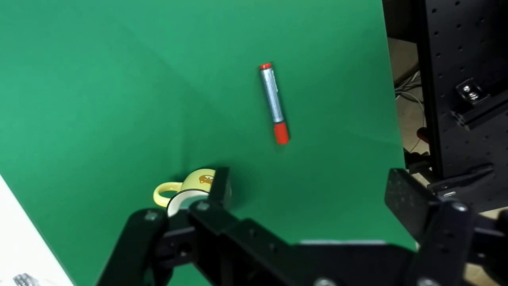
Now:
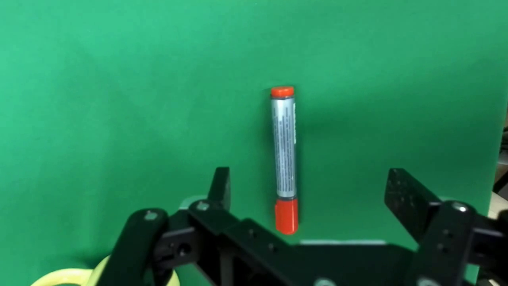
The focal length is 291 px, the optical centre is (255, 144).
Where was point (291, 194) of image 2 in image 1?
[280, 120]
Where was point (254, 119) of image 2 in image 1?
[254, 83]
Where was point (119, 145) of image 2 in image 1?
[187, 110]
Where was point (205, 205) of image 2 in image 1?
on the gripper
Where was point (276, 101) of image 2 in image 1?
[263, 72]
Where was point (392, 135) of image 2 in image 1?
[329, 78]
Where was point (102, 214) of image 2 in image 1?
[183, 151]
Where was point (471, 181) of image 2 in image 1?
[380, 97]
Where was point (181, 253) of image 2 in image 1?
on the gripper
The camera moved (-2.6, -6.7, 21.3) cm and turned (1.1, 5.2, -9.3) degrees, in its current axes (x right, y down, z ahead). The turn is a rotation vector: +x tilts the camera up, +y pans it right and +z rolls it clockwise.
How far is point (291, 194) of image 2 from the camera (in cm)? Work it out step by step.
Match in image 1: (280, 120)
Lens distortion: small
With the camera's turn undone = (280, 120) rotated by (-1.1, -5.2, 9.3) degrees = (257, 128)
Shift in y = 128 - 194 = -66 px
Pixels from centre = 128 - 144 = -16 px
Depth = (focal length * move down - pixels from centre * move ahead) / shift = (291 * (-6.7) - (-16) * 21.3) / (-66) = (-1949.7 - (-340.8)) / (-66) = -1608.9 / (-66) = 24.4 cm
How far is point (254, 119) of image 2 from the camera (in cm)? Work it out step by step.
Match in image 1: (254, 83)
Lens distortion: small
With the camera's turn undone = (254, 83) rotated by (-1.1, -5.2, 9.3) degrees = (237, 87)
Shift in y = 87 - 119 = -32 px
Pixels from centre = 87 - 144 = -57 px
Depth = (focal length * move down - pixels from centre * move ahead) / shift = (291 * (-6.7) - (-57) * 21.3) / (-32) = (-1949.7 - (-1214.1)) / (-32) = -735.6 / (-32) = 23.0 cm
